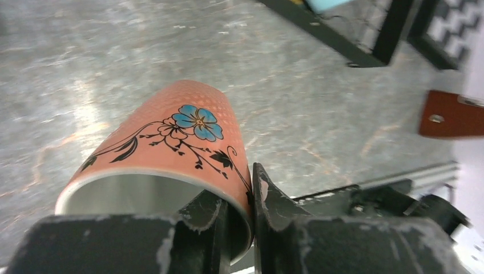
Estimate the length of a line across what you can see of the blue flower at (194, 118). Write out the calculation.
Actual span ≈ 2.4 cm
Edges: (179, 109), (222, 135)
Apparent span = √((222 − 179)² + (135 − 109)²) = 50 px
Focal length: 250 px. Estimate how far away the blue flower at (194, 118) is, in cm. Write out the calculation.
Distance = focal length × actual span / apparent span = 250 × 2.4 / 50 = 12.0 cm
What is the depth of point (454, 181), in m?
0.70
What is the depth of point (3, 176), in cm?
28.5
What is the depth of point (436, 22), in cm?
47.4
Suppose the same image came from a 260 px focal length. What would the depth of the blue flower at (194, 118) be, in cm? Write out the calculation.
Distance = focal length × actual span / apparent span = 260 × 2.4 / 50 = 12.5 cm
